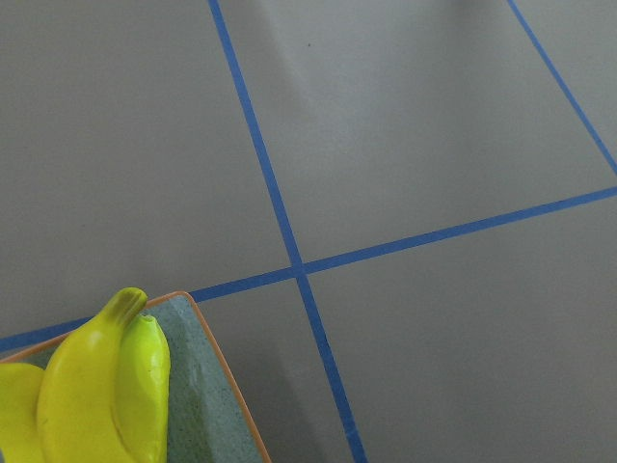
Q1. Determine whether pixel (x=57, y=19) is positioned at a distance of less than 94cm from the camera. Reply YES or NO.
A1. YES.

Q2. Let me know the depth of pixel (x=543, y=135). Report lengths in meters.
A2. 0.521

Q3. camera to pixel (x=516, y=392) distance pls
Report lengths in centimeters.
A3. 39.6

